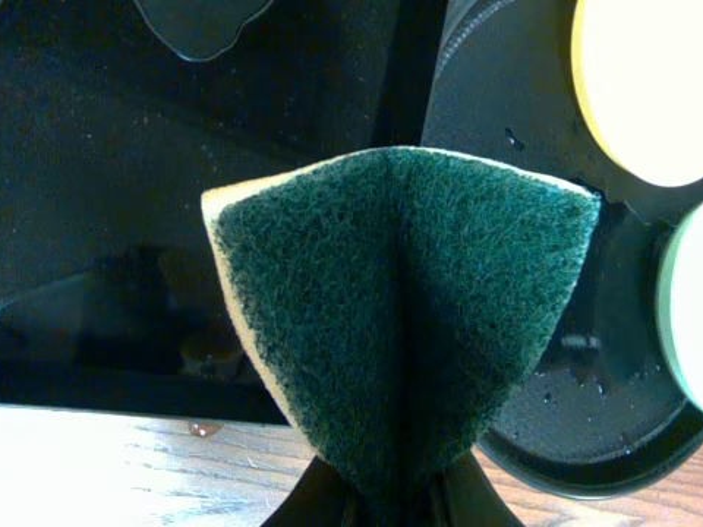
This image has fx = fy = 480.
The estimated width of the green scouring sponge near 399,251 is 4.8 centimetres.
